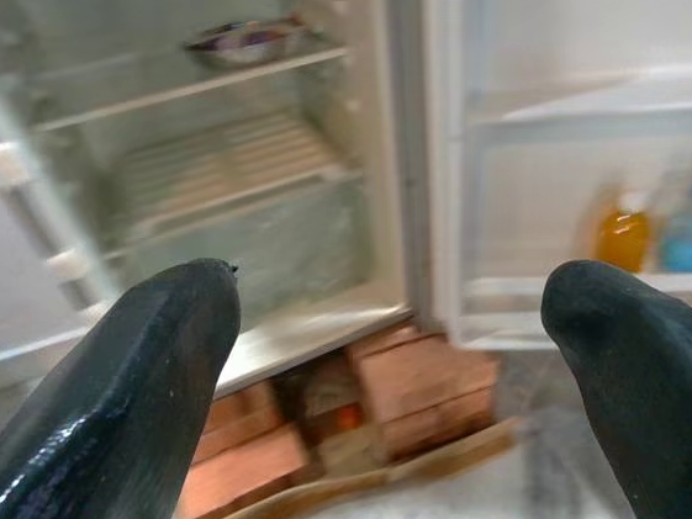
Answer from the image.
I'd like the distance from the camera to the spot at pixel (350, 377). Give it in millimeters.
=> 1012 mm
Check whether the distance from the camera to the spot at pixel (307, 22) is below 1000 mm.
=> yes
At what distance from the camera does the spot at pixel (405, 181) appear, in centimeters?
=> 65.8 cm
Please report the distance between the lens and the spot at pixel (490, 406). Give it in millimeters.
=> 859 mm
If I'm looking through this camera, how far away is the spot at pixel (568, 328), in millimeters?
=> 93 mm
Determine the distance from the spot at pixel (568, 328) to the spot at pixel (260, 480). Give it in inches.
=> 32.4 in
